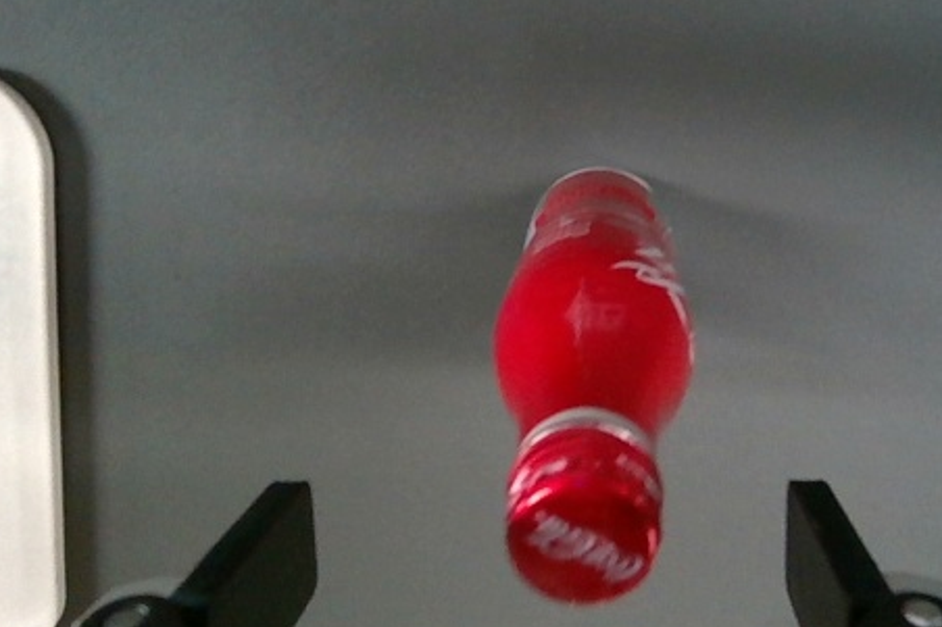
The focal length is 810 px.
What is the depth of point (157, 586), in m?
0.35
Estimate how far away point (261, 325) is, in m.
0.32
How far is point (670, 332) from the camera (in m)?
0.18
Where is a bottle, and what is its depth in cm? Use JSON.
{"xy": [592, 336], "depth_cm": 16.8}
